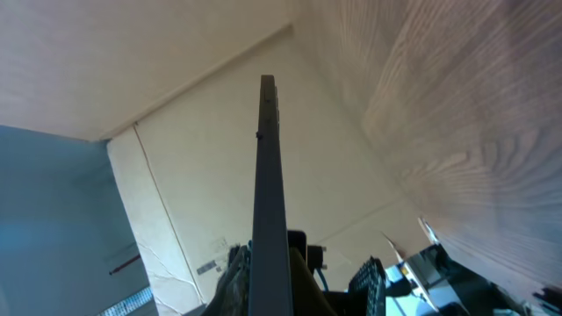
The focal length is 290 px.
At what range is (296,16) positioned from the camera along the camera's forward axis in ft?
2.357

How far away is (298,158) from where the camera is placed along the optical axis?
2.945 feet

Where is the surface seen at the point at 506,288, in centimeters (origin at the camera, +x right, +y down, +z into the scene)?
(39.7, 23.0, 49.2)

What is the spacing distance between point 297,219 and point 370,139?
1.061 feet

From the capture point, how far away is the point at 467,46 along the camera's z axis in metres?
0.246

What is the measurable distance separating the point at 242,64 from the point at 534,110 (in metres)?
0.869

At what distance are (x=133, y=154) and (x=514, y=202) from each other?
108.6 cm

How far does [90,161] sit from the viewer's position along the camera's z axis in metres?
3.127

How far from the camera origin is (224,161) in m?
0.954

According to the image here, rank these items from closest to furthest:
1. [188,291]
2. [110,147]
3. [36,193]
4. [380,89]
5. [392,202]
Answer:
1. [380,89]
2. [392,202]
3. [188,291]
4. [110,147]
5. [36,193]

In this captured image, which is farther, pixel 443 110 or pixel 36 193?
pixel 36 193

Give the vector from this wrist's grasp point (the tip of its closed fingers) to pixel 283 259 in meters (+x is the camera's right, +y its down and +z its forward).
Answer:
(0.001, -0.012, -0.033)

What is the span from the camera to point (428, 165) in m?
0.487

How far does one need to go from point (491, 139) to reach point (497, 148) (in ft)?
0.040

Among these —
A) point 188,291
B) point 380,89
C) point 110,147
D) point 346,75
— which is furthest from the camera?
point 110,147

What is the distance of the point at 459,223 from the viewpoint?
1.685ft

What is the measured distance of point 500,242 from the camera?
41.0 centimetres

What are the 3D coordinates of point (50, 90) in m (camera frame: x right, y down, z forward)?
(-0.544, -0.157, 0.672)

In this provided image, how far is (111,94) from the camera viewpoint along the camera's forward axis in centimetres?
79.9

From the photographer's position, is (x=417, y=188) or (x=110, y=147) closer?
(x=417, y=188)

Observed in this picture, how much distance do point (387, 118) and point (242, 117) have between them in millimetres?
535

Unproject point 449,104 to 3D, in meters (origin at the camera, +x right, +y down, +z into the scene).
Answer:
(0.196, -0.059, 0.325)

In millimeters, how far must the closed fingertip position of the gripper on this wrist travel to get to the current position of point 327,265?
803

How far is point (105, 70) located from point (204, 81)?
33.5cm

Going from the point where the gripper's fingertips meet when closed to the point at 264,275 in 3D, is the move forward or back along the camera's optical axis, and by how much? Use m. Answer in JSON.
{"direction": "back", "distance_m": 0.035}

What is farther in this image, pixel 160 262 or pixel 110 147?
pixel 110 147

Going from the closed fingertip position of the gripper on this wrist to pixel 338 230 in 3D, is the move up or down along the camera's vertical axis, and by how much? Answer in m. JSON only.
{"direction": "down", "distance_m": 0.183}
